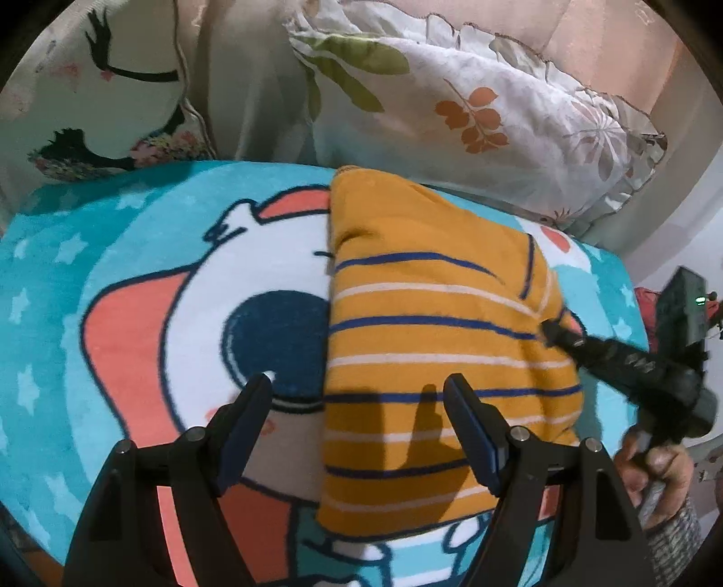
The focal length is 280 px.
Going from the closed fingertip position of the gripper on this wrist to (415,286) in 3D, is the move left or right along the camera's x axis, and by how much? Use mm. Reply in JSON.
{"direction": "right", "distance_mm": 36}

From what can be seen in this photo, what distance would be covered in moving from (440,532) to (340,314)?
0.182 meters

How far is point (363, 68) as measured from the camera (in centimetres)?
17.8

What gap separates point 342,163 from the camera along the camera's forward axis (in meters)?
0.300

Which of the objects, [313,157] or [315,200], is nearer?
[315,200]

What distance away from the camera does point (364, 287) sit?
0.175 m

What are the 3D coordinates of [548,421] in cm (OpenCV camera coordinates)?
(13.9, 8.7, 15.5)

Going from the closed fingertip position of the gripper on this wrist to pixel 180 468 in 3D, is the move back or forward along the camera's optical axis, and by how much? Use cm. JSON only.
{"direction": "back", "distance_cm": 7.7}

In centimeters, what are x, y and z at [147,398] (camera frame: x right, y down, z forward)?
(-15.7, 7.1, 15.3)

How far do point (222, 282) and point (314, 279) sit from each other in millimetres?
76

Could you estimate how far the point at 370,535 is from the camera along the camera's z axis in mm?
109

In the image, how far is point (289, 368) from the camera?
7.44 inches

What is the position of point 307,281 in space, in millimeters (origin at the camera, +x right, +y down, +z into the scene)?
(-41, -17, 220)

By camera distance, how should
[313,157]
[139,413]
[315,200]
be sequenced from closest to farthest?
[139,413] → [315,200] → [313,157]

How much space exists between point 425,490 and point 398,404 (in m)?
0.052

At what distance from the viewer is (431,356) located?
154 mm

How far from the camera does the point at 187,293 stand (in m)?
0.195

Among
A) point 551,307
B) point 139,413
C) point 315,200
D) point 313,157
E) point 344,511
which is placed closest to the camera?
point 344,511

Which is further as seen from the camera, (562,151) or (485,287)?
(562,151)

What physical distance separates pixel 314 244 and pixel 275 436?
15.9 cm

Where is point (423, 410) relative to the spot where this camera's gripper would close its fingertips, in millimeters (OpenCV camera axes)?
(35, 24, 10)

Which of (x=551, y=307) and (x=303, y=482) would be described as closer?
(x=303, y=482)

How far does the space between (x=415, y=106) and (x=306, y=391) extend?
10.21 inches

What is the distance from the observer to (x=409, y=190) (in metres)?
0.224

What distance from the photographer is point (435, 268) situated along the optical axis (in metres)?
0.178

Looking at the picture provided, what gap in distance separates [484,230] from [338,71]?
19.9 centimetres

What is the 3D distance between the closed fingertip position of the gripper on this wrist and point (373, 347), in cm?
2.8
